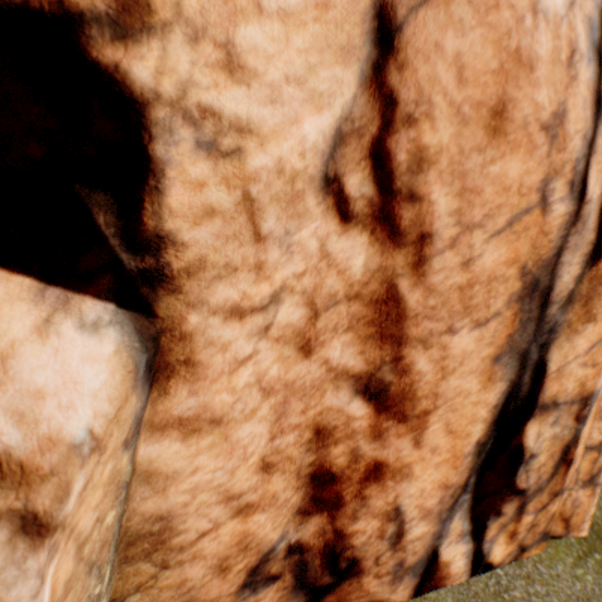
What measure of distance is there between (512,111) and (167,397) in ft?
10.3

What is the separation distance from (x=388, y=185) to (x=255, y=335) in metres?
1.36

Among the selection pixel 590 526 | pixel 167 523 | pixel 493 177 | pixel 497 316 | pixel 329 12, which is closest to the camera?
pixel 329 12

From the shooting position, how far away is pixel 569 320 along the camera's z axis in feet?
17.5

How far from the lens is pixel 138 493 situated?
2905 mm

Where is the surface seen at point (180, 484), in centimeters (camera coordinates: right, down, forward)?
(-79, 116, 311)

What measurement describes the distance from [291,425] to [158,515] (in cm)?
111

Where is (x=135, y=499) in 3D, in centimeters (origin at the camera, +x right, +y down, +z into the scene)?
(-102, 120, 291)

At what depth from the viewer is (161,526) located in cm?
318

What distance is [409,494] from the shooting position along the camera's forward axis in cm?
507

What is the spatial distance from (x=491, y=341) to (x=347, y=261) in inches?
81.8

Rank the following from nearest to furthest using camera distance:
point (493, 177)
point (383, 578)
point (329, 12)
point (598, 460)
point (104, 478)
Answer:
point (104, 478) < point (329, 12) < point (493, 177) < point (383, 578) < point (598, 460)

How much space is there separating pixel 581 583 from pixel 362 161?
280 inches

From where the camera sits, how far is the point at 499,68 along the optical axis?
11.2 ft

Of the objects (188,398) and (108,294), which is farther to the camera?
(188,398)

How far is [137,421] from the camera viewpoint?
7.91ft

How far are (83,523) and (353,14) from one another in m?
2.83

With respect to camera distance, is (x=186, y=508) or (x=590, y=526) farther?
(x=590, y=526)

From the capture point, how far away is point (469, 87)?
10.9 ft

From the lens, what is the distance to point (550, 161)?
412cm

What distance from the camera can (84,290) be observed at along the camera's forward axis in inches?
88.3

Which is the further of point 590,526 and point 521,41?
point 590,526

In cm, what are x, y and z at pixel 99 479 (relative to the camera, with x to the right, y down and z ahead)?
(-91, 80, 213)
